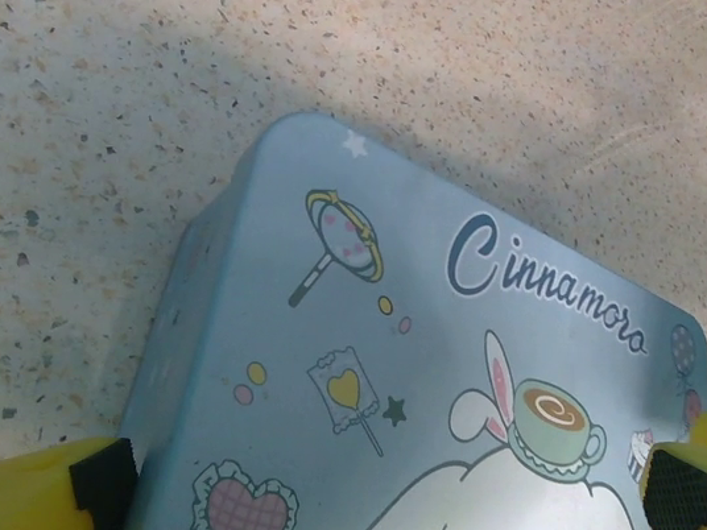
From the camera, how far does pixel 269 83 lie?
0.631 ft

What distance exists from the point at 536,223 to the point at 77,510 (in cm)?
23.0

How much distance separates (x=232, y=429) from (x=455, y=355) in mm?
51

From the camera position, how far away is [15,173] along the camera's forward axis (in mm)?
145

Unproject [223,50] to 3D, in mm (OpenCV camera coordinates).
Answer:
(-46, -76, 185)

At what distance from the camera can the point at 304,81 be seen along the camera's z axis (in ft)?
0.66

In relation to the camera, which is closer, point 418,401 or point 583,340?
point 418,401

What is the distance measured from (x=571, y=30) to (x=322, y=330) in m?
0.30

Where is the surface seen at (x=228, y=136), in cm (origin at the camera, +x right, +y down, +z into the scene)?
(-4.3, -4.4, 18.0)

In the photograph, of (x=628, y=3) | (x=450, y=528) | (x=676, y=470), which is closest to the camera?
(x=676, y=470)

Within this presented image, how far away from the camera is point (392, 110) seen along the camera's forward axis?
0.22m

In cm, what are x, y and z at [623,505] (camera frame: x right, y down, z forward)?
(7.3, 6.5, 13.3)

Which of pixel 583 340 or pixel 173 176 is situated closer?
pixel 583 340

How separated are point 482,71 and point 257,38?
11.9 centimetres

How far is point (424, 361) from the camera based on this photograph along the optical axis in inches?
4.27

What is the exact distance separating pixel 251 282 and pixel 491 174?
18.0 centimetres

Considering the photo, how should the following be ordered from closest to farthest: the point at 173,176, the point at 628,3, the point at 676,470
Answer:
the point at 676,470
the point at 173,176
the point at 628,3

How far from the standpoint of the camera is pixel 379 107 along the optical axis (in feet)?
0.71

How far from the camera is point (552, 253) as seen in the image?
13.6cm

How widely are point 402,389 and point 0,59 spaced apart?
0.14 m

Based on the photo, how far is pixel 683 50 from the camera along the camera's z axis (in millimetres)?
388

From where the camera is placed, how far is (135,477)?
0.314 feet
